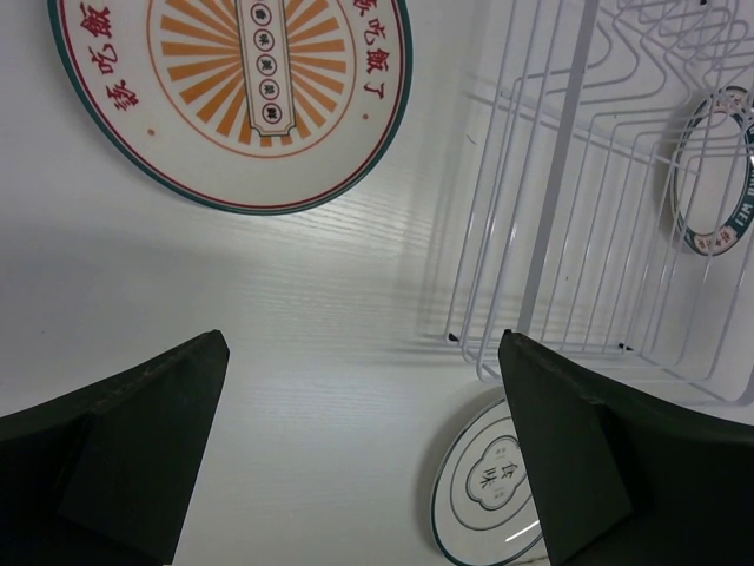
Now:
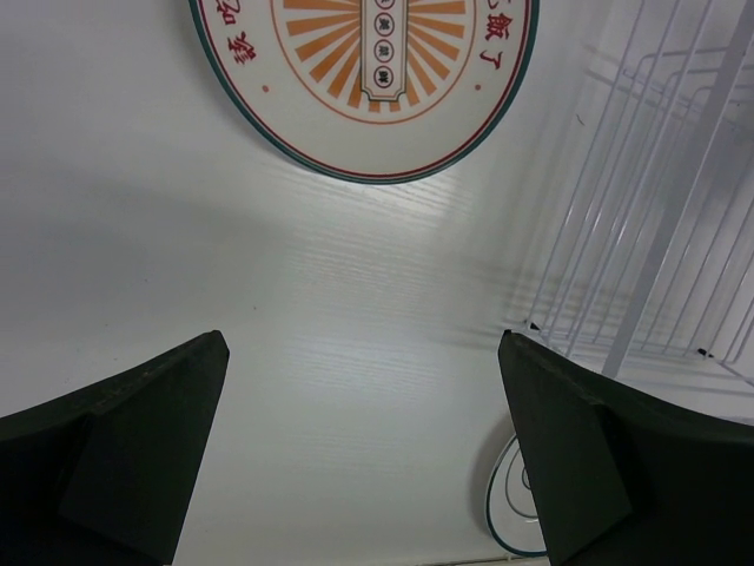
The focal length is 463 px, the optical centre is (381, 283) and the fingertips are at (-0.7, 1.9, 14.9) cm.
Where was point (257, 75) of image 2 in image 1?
[141, 119]
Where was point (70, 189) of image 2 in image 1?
out of view
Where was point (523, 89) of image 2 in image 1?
[407, 115]
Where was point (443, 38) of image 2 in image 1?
[327, 74]
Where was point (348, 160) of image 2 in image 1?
[245, 195]
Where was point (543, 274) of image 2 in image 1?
[454, 286]
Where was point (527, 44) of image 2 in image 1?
[405, 74]
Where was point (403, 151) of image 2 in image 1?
[299, 181]
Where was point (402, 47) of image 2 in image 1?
[287, 85]
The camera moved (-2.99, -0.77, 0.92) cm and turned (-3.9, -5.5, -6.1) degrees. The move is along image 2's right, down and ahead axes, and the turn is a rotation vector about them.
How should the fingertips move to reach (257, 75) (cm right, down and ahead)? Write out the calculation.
In image 1: (141, 119)
Lens distortion: small
Corrected for the turn = (141, 119) rotated by (3.9, 5.5, 6.1) degrees = (209, 68)
Shift in x = 209 - 257 = -48 px
Pixels from centre = 209 - 381 = -172 px
Depth = (focal length * move right - pixels from centre * move ahead) / shift = (463 * (-2.99) - (-172) * 0.92) / (-48) = (-1384.37 - (-158.24)) / (-48) = -1226.13 / (-48) = 25.5 cm
Right of the camera = (x - centre x) * depth / focal length = (257 - 381) * 25.5 / 463 = -6.8 cm
Down from the camera = (y - centre y) * depth / focal length = (75 - 283) * 25.5 / 463 = -11.5 cm
From the fingertips = (right, down, depth) - fingertips = (-6.8, -11.5, 25.5) - (-0.7, 1.9, 14.9) = (-6.1, -13.4, 10.6) cm
Between the fingers? no
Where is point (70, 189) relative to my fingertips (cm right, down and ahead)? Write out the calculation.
In image 1: out of view, so can't triangulate
Estimated depth ≈ 23.9 cm
Right of the camera ≈ -16.3 cm
Down from the camera ≈ -4.9 cm
From the fingertips = (right, down, depth) - fingertips = (-16.3, -4.9, 23.9) - (-0.7, 1.9, 14.9) = (-15.6, -6.8, 9.0) cm
Between the fingers? no
